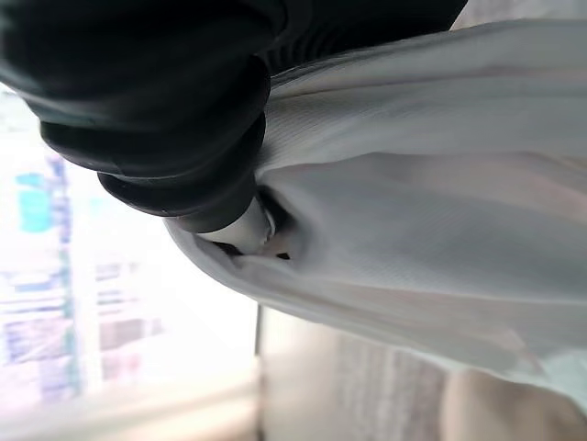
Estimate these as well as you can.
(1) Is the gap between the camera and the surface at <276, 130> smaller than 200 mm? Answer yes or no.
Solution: Yes
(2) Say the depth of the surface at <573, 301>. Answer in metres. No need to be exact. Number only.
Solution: 0.10
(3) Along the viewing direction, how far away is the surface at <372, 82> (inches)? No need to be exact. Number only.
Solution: 3
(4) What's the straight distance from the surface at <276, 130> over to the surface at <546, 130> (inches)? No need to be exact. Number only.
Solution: 3
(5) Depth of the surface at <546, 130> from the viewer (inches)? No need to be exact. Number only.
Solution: 4
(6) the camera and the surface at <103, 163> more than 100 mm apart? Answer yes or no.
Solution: No
